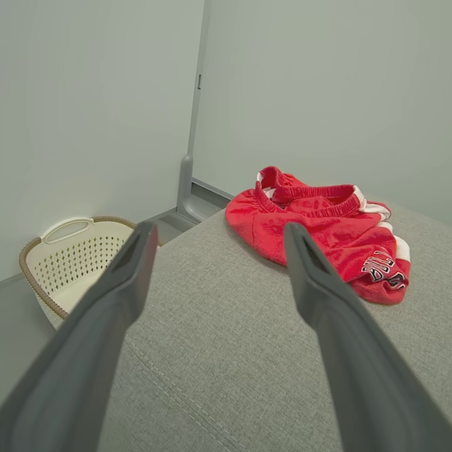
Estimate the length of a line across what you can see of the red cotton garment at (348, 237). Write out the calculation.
True size ≈ 21.9 cm
Endpoints: (241, 193), (409, 263)
Size in the image = √((409 - 241)² + (263 - 193)²) = 182 px
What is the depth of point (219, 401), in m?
0.212
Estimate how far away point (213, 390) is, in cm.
21.7
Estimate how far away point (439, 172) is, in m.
0.714
